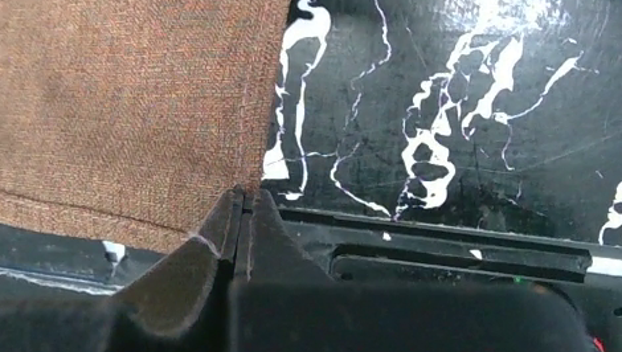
Tell me the distance from the viewpoint to the surface at (x=479, y=266). Give it in metres. Answer in JSON.
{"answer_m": 0.31}
From where the camera is, is the surface at (x=470, y=245) the more distant one compared to the surface at (x=512, y=17)? Answer in JSON.
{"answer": true}
Which is farther out, the surface at (x=113, y=320) or the surface at (x=68, y=294)? Answer in JSON.
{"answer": "surface at (x=68, y=294)"}
Estimate the distance between the camera and the surface at (x=388, y=25). Give it in metres. Answer in JSON.
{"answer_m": 0.25}
Under 0.51 metres from the camera, the surface at (x=368, y=5)? Answer in JSON.
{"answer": true}
need distance the surface at (x=113, y=320) to the surface at (x=388, y=25)
Give it in metres. Answer in JSON.
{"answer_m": 0.23}
